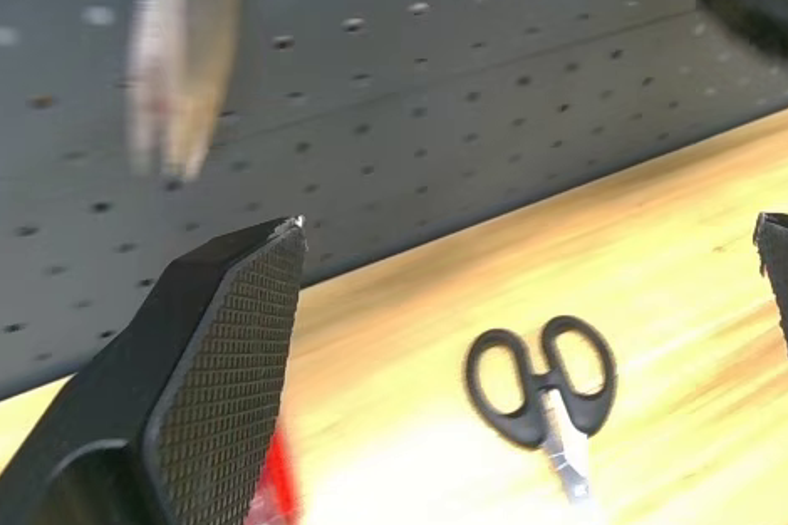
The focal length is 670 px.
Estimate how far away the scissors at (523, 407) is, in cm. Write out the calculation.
True size ≈ 5.9 cm
Edge pixels: (471, 399), (606, 420)
Size in pixels = √((606 - 471)² + (420 - 399)²) = 137 px
Distance = focal length × true size / size in pixels = 670 × 5.9 / 137 = 28.9 cm
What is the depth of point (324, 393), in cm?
28.6
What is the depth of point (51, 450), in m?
0.056
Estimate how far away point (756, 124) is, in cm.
41.7
